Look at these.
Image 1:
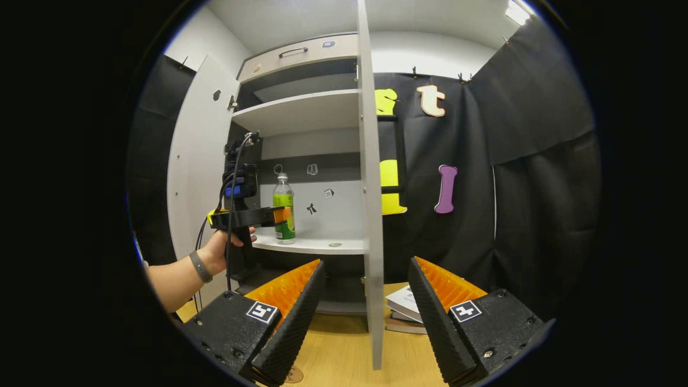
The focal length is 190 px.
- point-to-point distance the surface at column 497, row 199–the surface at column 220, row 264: 1291mm.
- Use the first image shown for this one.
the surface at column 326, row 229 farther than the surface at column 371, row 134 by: 566mm.
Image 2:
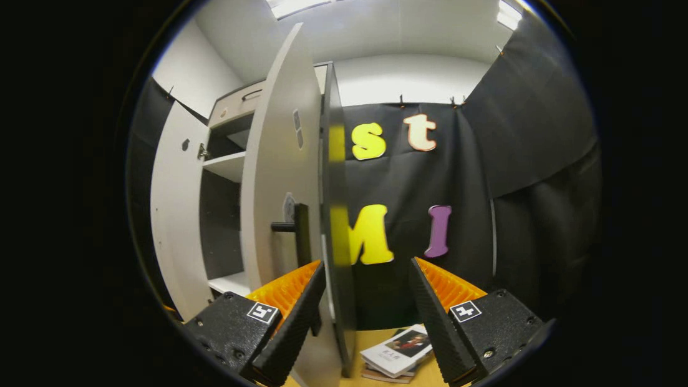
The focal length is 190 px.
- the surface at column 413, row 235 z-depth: 797mm.
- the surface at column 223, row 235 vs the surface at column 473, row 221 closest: The surface at column 223, row 235.
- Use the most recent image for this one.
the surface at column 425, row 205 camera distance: 814mm.
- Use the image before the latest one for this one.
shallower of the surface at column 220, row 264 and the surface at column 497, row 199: The surface at column 220, row 264.
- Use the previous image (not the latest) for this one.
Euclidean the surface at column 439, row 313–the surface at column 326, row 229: 719mm.
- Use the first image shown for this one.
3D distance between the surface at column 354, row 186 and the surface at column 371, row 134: 546mm.
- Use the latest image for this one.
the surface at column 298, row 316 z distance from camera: 78mm.
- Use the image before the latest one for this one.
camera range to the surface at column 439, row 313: 66mm.
